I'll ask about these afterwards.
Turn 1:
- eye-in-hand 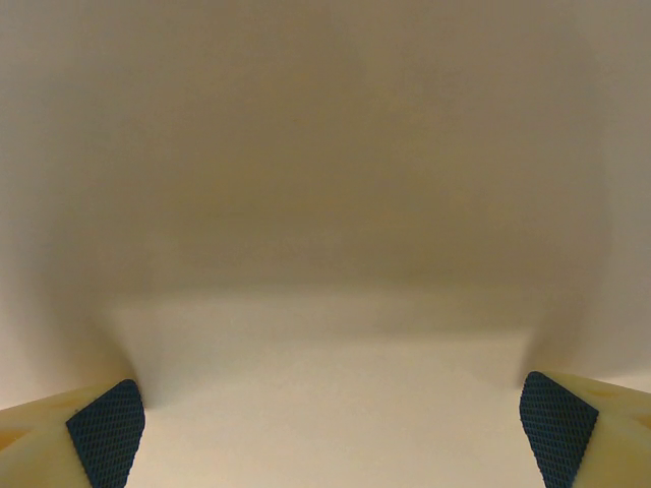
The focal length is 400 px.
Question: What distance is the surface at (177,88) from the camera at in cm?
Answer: 6.7 cm

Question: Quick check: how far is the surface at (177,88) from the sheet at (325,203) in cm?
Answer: 3.3 cm

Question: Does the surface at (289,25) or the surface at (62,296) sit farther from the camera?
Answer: the surface at (62,296)

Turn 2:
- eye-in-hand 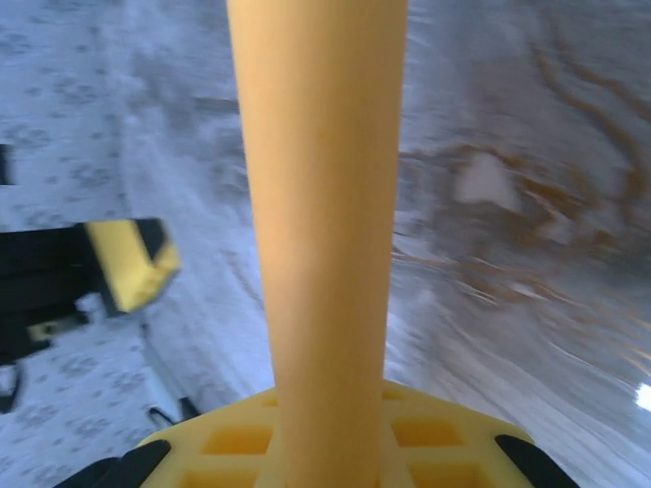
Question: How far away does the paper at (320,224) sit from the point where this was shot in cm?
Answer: 3.8 cm

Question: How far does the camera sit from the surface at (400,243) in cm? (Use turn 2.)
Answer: 16.6 cm

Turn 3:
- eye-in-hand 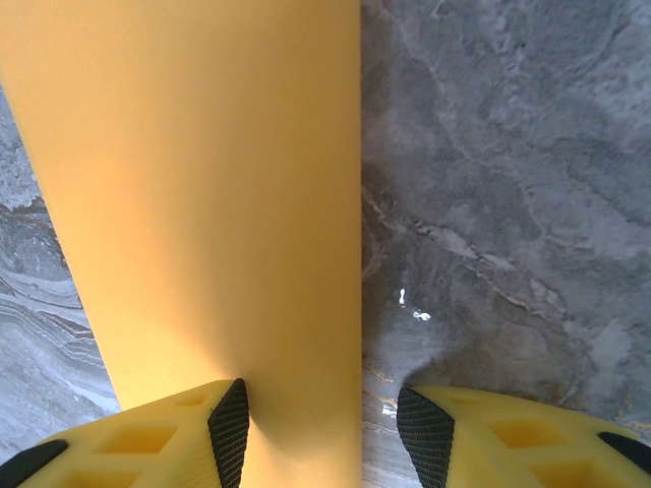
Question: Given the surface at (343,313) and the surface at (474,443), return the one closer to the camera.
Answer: the surface at (474,443)

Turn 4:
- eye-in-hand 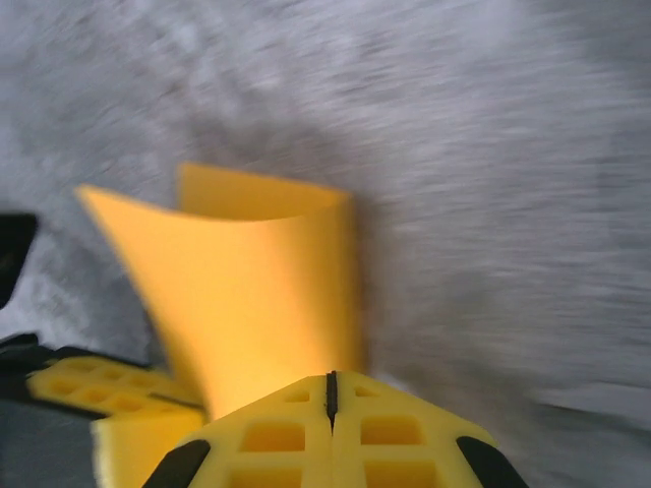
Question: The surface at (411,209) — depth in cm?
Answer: 9.2 cm

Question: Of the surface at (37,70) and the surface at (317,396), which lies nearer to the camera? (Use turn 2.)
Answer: the surface at (317,396)

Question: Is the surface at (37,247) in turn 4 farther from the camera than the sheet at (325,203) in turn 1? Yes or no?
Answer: yes

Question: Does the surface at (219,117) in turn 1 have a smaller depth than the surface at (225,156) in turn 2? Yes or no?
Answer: yes

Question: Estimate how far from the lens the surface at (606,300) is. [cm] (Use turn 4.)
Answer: 7.0 cm

